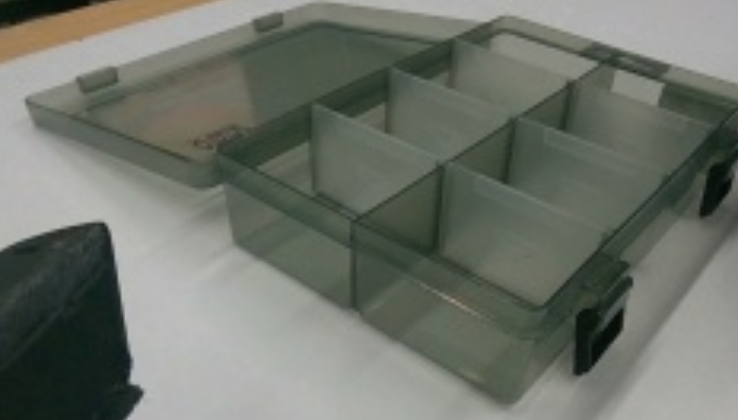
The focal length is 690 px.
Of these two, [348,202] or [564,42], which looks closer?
[348,202]

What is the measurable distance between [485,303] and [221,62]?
0.27m

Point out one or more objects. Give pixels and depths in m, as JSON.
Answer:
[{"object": "box", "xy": [475, 198], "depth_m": 0.240}]

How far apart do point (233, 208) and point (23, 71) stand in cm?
20.3

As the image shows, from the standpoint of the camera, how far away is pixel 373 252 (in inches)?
8.18

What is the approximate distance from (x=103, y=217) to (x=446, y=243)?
0.14 meters

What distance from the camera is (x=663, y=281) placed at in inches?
10.15

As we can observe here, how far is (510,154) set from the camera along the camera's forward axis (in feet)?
0.92

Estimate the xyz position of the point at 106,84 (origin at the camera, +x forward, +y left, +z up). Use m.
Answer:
(0.370, 0.135, 0.064)

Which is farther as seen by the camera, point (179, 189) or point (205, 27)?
point (205, 27)

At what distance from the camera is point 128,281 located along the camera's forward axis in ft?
0.82

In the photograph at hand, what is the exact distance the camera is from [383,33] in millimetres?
454

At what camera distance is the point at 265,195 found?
23.3 cm

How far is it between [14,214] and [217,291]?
0.10 m

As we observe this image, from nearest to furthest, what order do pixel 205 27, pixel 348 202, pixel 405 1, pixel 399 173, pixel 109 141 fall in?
1. pixel 399 173
2. pixel 348 202
3. pixel 109 141
4. pixel 205 27
5. pixel 405 1

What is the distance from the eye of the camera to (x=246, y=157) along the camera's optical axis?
252 millimetres

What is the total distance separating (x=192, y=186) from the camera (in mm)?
284

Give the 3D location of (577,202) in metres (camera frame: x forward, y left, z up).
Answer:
(0.269, -0.082, 0.003)
